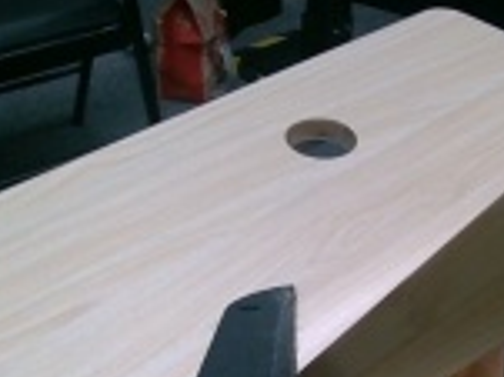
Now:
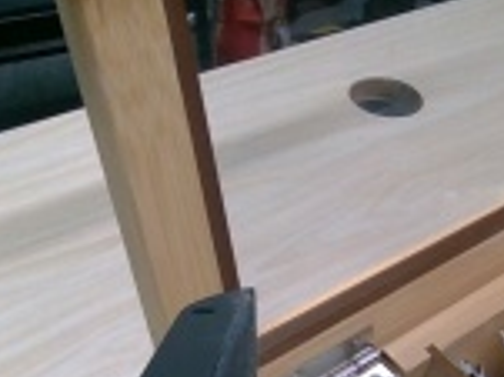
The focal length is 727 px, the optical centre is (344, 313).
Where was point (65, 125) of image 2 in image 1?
[14, 198]
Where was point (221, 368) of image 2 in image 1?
on the gripper
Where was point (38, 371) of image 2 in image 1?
out of view
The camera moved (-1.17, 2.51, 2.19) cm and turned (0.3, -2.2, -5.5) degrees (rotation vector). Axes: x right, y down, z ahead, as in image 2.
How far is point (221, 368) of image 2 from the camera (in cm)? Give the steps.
In image 1: it moves with the camera, so can't triangulate
Depth ≈ 8.8 cm
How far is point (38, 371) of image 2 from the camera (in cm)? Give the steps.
In image 1: out of view, so can't triangulate
Depth ≈ 30.0 cm
